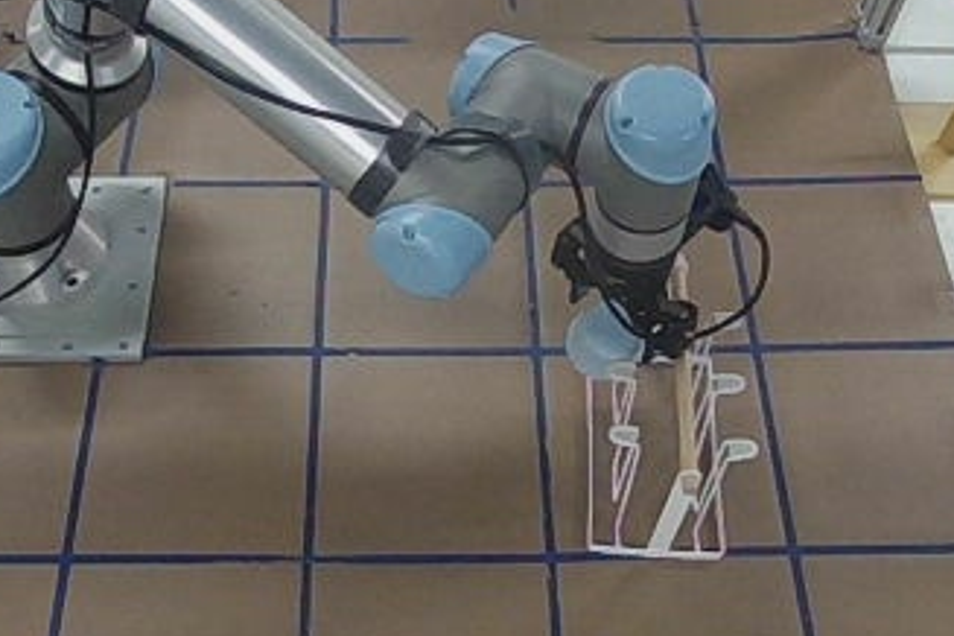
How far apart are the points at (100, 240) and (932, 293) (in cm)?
93.4
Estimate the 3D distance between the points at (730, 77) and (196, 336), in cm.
75.4
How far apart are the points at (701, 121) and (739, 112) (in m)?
0.662
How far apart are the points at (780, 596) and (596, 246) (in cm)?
41.2
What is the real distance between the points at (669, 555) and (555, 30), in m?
0.746
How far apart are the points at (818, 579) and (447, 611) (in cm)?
36.2
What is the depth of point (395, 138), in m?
0.720
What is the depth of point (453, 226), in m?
0.718
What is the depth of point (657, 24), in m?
1.435
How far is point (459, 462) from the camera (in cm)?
111.4
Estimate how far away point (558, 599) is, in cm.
103.9
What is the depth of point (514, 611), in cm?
103.4
